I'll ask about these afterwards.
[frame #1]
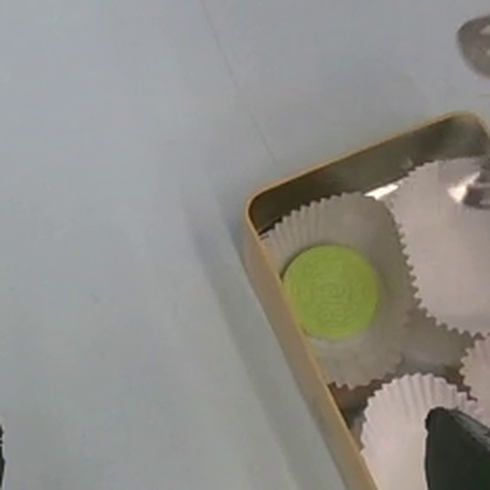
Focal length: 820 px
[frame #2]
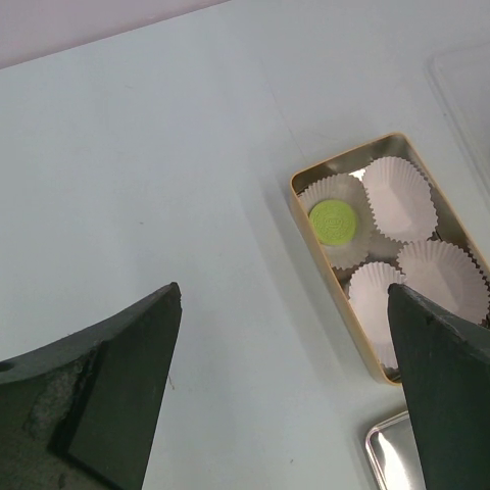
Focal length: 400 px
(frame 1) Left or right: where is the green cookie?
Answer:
right
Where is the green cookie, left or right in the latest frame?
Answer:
right
